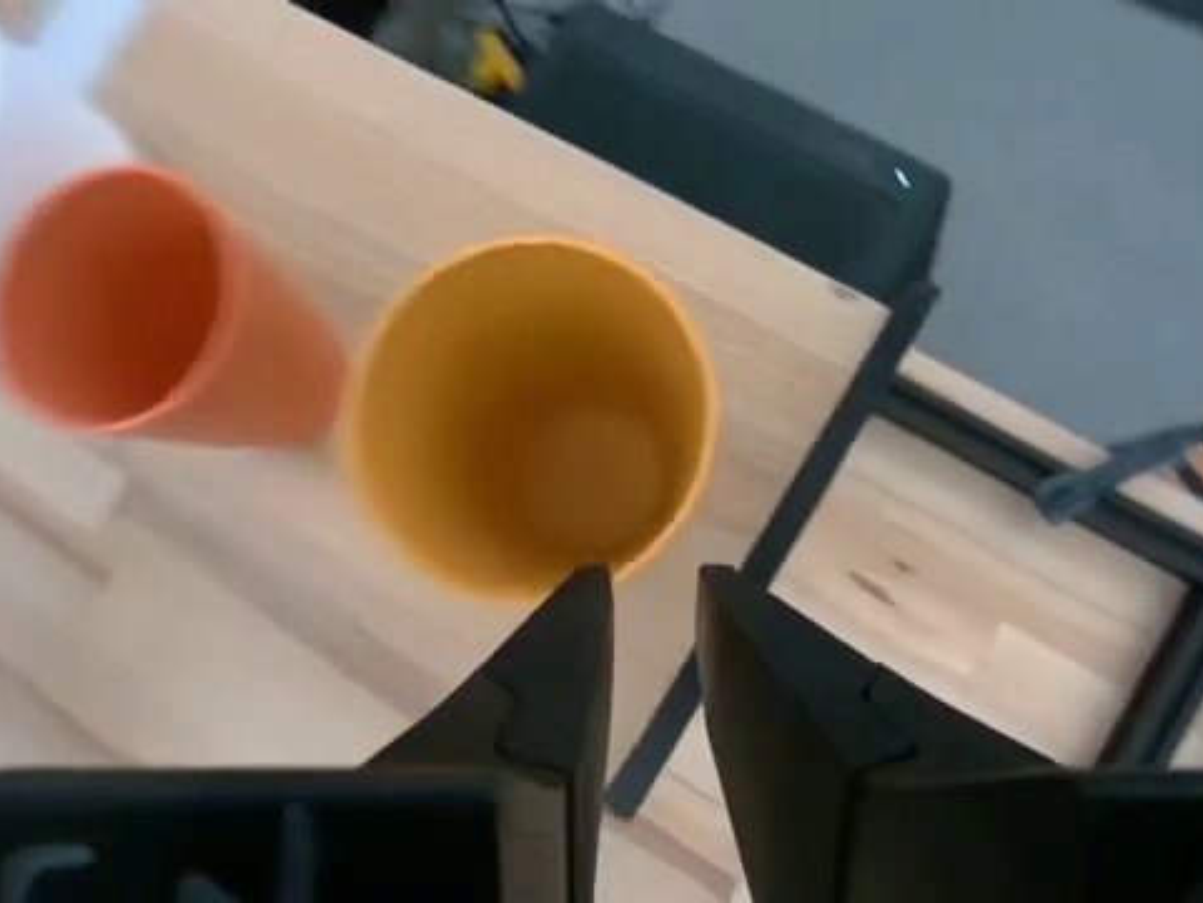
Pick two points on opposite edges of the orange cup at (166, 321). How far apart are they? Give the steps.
Actual span ~ 7.5 cm
Edges: (155, 435), (180, 181)
Span in the image = sqrt((180 - 155)**2 + (435 - 181)**2) = 255 px
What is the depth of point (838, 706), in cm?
6.9
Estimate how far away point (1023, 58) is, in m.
1.442
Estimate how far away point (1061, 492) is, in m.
0.407
